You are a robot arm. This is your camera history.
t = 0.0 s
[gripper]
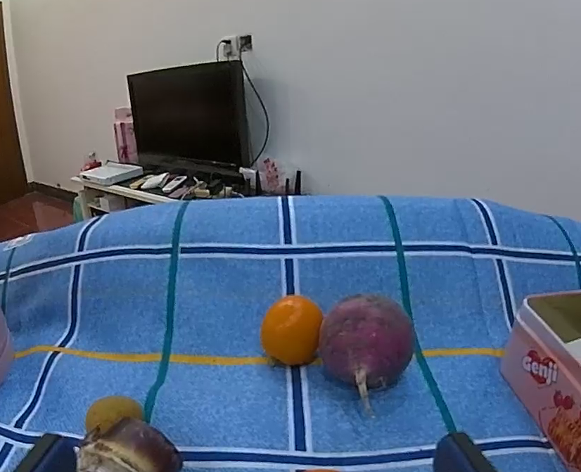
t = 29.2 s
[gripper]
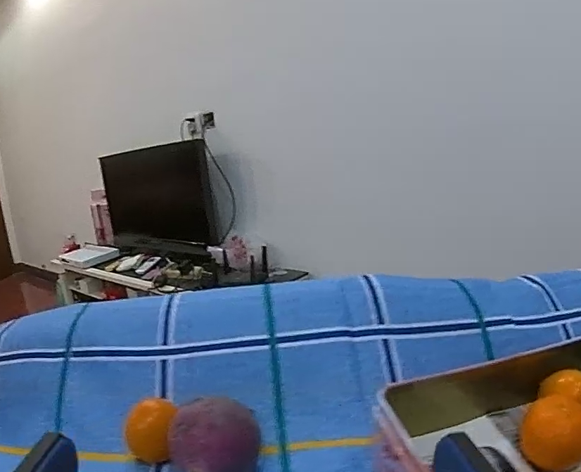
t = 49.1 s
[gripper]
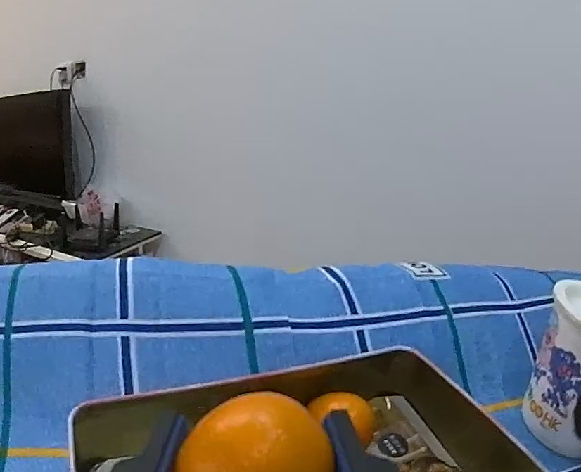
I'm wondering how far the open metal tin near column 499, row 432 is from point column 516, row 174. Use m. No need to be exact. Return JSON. {"answer_m": 1.0}
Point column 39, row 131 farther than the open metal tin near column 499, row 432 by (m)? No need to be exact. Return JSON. {"answer_m": 1.3}
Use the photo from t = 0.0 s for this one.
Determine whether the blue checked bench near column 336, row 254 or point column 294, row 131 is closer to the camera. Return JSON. {"answer": "blue checked bench near column 336, row 254"}
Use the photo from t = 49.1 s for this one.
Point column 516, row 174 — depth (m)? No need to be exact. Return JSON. {"answer_m": 1.0}
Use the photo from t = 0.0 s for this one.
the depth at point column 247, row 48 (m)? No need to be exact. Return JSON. {"answer_m": 1.7}
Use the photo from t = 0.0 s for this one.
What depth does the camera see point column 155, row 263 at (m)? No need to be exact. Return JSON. {"answer_m": 0.3}
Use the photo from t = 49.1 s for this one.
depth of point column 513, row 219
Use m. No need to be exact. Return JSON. {"answer_m": 1.1}
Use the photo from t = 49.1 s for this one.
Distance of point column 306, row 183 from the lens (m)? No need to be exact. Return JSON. {"answer_m": 1.3}
